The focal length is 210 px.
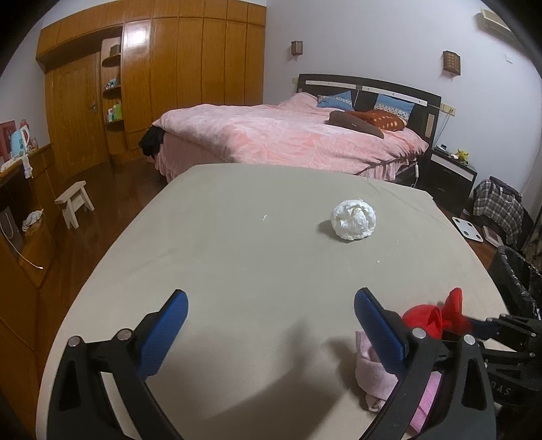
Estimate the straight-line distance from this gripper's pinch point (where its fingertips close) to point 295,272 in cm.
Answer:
7.8

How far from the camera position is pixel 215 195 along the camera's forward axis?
0.328 m

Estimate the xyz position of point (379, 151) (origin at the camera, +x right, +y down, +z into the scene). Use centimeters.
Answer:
(53.4, -39.3, 86.8)

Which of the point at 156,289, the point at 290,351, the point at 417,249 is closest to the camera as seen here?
the point at 290,351

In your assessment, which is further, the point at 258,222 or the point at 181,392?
the point at 258,222

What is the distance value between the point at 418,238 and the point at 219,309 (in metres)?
0.290

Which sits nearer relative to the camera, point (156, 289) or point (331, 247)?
point (156, 289)

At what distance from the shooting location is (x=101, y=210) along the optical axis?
128.5 centimetres

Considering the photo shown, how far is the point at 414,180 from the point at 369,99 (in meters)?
1.103

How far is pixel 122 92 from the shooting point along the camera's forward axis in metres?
1.669

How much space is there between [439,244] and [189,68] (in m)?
3.233

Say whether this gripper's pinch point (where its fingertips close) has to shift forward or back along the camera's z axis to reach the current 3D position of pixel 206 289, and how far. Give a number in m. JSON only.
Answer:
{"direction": "forward", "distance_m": 0.051}

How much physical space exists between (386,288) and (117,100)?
3.239 meters

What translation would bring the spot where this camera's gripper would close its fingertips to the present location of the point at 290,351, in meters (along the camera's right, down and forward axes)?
(0.015, 0.057, 0.009)

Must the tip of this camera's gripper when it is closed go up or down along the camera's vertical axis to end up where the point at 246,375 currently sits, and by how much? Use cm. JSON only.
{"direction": "down", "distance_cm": 6.8}

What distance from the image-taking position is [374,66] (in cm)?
157.4

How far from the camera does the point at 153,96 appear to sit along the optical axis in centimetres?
198.8

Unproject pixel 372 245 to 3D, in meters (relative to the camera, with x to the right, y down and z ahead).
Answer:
(0.128, 0.019, 0.241)

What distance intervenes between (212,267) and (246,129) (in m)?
0.524

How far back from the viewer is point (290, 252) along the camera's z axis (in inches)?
8.98

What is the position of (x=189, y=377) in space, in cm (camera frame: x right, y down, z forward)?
(-5.9, 10.6, 11.4)

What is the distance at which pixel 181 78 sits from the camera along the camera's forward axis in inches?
81.74

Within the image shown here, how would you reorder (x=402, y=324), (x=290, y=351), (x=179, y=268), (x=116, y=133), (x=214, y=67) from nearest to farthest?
(x=402, y=324) < (x=290, y=351) < (x=179, y=268) < (x=116, y=133) < (x=214, y=67)

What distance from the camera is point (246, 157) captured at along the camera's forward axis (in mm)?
543

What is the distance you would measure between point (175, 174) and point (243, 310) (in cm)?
118.0

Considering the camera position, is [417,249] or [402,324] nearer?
[402,324]

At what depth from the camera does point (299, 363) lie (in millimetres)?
130
